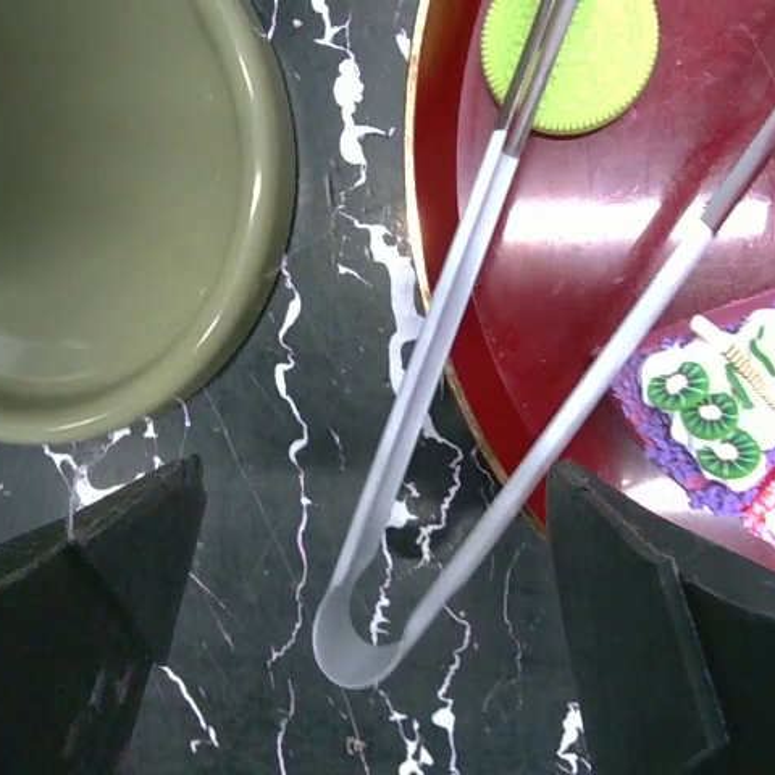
the plate at pixel (7, 197) fingertip range (millimeters):
156
